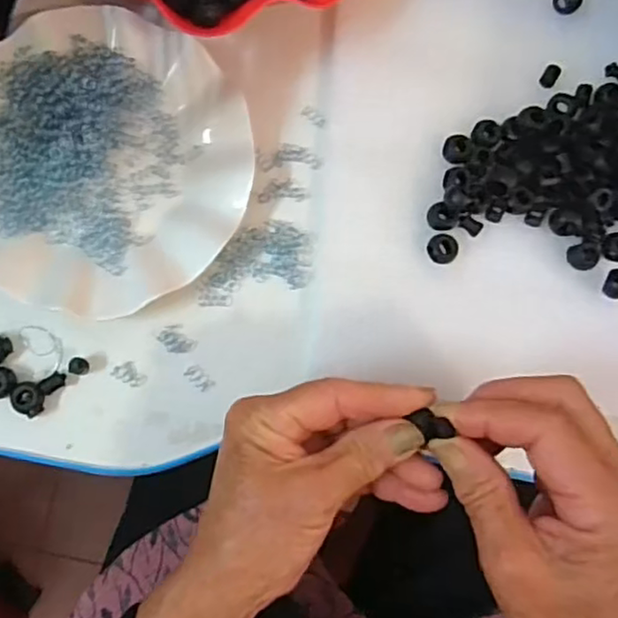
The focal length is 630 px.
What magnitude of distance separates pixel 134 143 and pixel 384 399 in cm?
21.4

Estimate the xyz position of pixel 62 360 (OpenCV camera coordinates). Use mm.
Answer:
(-144, 29, 351)

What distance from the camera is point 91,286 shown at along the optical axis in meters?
0.343

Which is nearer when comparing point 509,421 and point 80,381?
point 509,421

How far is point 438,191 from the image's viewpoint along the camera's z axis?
1.281 ft

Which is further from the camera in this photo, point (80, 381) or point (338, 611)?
point (338, 611)

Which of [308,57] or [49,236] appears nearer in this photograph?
[49,236]

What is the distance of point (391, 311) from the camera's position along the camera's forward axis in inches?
14.96

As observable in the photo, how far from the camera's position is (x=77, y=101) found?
0.350 meters

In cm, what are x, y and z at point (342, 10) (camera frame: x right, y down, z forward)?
(2.0, -19.8, 40.8)

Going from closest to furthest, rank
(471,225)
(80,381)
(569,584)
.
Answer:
(569,584)
(80,381)
(471,225)

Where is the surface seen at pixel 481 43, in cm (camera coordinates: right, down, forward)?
(11.1, -17.6, 42.0)

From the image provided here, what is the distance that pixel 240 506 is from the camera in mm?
277

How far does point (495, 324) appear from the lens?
390 mm

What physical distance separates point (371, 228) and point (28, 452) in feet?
0.780

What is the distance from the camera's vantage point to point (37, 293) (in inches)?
13.15

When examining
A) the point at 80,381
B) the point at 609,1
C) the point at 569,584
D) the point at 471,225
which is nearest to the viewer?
the point at 569,584

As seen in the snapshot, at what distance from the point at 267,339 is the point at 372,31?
0.214 m

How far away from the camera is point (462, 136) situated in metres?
0.395

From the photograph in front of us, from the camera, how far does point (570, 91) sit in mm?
419

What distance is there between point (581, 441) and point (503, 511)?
0.142ft

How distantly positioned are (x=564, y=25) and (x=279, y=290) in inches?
10.31

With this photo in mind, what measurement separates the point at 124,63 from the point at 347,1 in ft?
0.503
